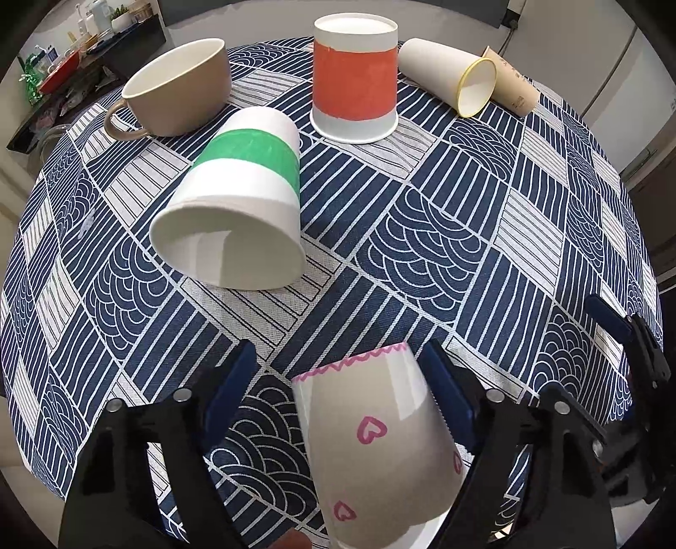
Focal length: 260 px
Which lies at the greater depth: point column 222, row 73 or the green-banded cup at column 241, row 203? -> Point column 222, row 73
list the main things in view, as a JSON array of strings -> ["tan mug", "cup with green band", "cup with orange-red band", "cup with yellow rim", "light brown cup", "cup with pink hearts", "navy and white patterned tablecloth", "black gripper fingers", "cluttered dark shelf or counter"]
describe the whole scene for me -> A wrist or gripper camera looks down at a table covered with a navy and white patterned cloth, with several paper cups and a tan mug on it. Some of the cups lie on their sides, and one with pink hearts is between the dark gripper fingers in the foreground. A cluttered dark shelf or counter is visible in the top left background.
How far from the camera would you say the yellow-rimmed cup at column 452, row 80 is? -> About 16.8 centimeters
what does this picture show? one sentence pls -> A gripper's view of a table with a blue and white patterned cloth, holding an assortment of decorated paper cups and a mug.
